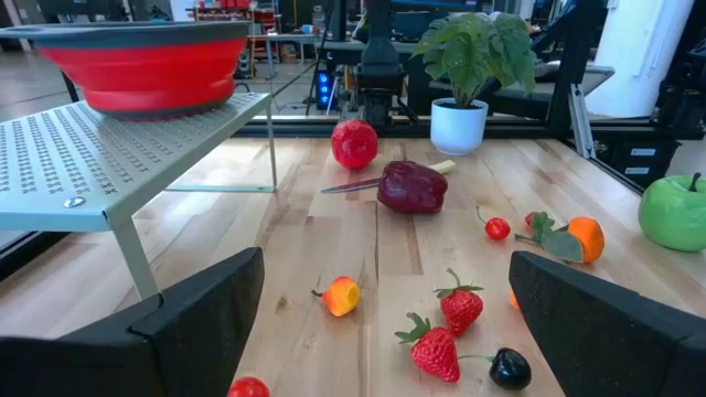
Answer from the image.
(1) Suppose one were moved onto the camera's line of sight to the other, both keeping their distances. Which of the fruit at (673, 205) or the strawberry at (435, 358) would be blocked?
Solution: the fruit
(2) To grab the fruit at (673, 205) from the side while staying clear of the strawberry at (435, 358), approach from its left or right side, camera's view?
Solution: right
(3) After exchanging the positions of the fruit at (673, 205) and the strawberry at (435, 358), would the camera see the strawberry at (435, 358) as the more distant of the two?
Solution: yes
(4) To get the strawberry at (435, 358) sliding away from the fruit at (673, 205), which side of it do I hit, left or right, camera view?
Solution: right
